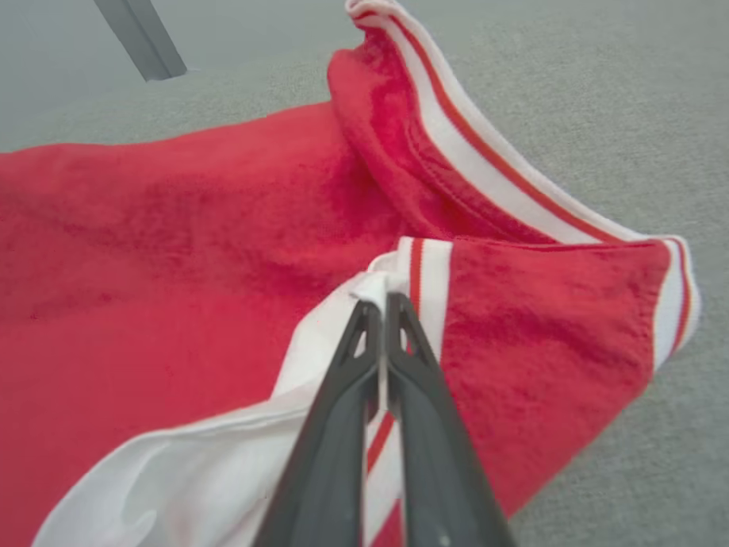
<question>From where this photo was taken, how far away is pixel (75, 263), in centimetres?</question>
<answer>16.5 cm</answer>
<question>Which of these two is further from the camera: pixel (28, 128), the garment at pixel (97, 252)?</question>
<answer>Pixel (28, 128)</answer>
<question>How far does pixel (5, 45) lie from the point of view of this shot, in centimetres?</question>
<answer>54.5 cm</answer>
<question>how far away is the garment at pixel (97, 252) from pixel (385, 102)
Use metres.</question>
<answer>0.133 m</answer>
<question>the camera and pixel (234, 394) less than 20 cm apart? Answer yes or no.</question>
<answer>Yes</answer>
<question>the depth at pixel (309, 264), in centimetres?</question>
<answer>14.9 cm</answer>
